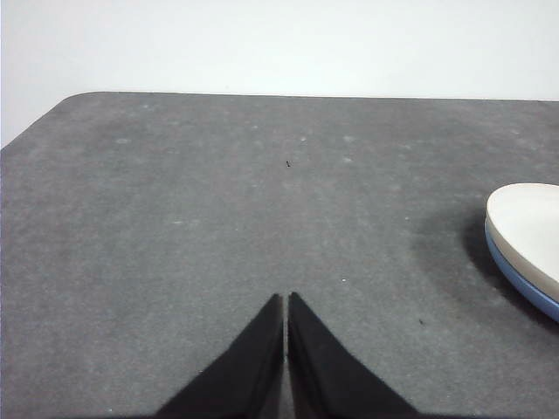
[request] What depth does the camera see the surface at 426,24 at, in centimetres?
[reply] The depth is 66.3 centimetres.
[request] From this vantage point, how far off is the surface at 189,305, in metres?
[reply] Its depth is about 0.280 metres.
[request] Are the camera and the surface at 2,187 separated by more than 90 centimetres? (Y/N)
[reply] N
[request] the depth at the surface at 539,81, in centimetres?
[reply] I'd say 73.5 centimetres.
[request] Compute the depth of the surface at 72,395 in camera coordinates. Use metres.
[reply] About 0.221 metres from the camera.
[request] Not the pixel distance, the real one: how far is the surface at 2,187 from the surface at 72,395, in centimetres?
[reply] ~27.8 centimetres
